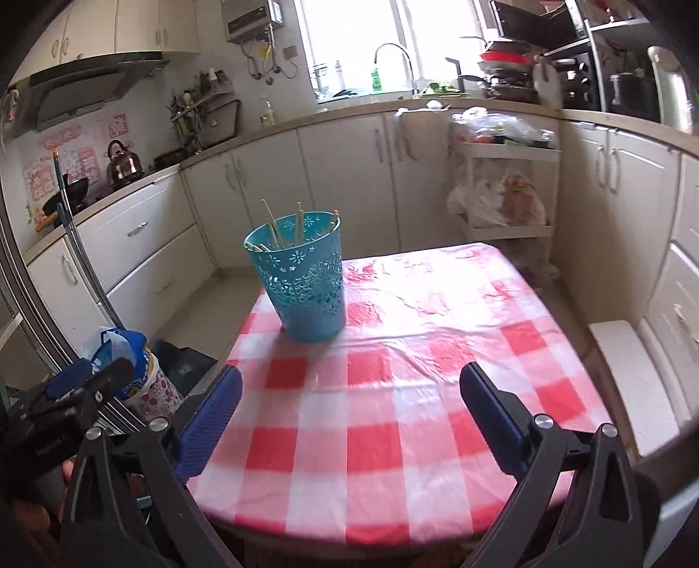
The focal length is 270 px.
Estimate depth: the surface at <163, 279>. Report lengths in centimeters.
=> 115.6 cm
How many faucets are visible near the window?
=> One faucet
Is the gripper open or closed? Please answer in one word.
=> Open
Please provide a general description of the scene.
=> The photo shows a kitchen with pale cabinets, a curved countertop, and a bright window above the sink area. In the foreground, a table with a red and white checked cover holds a blue perforated container with thin sticks in it. Two dark gripper fingers extend into view at the near edge of the table.
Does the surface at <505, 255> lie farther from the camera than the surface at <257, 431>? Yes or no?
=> Yes
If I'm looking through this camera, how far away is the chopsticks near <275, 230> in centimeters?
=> 39.2 cm
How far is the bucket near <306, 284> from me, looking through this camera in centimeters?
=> 33.0 cm
